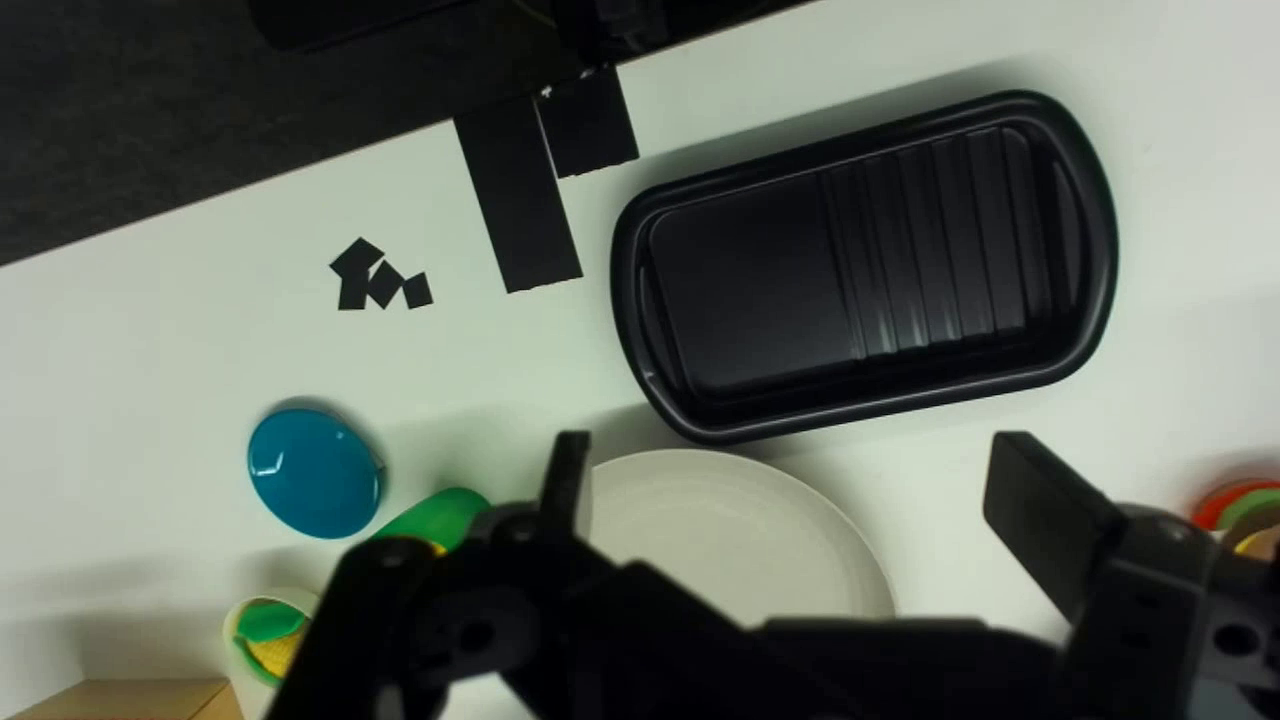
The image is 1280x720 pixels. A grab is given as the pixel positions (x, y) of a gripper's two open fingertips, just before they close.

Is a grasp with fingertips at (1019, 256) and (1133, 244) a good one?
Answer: Yes

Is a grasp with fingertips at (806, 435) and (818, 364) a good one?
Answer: Yes

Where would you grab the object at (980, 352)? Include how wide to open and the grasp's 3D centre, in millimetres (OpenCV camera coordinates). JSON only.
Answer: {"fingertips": [[861, 356], [874, 422]], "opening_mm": 42, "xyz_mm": [129, 16, 424]}

